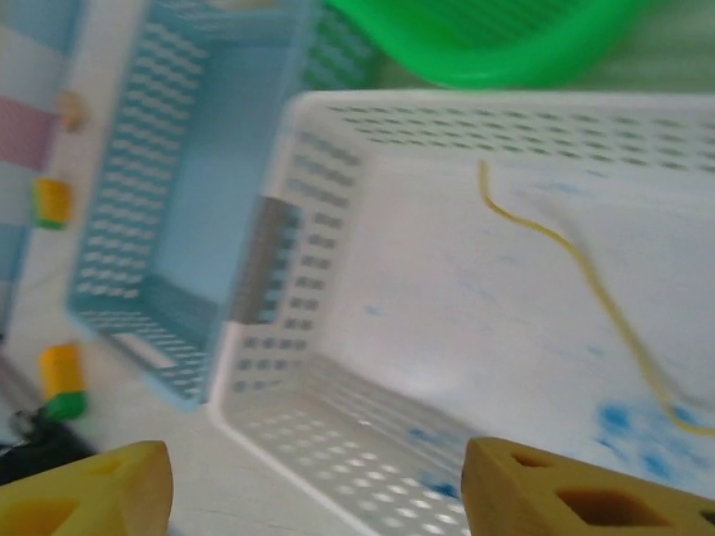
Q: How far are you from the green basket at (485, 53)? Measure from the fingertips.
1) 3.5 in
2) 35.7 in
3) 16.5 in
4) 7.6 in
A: 4
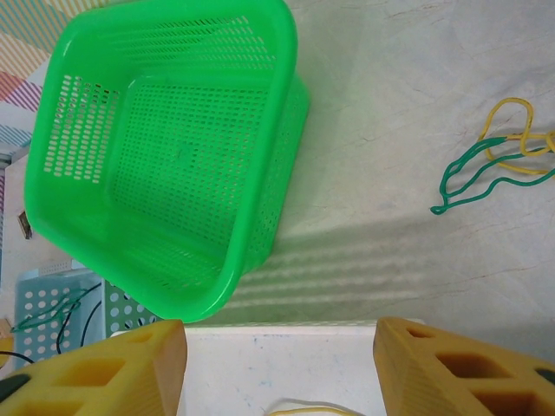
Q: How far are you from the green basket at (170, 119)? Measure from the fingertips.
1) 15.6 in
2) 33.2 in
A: 1
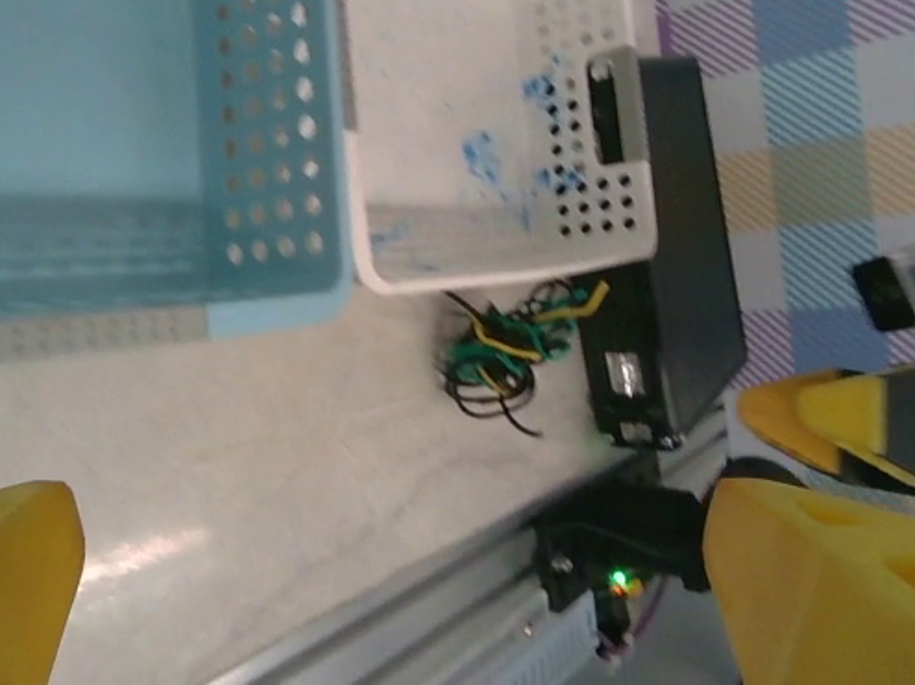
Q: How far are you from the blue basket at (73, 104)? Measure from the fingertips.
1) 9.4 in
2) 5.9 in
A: 1
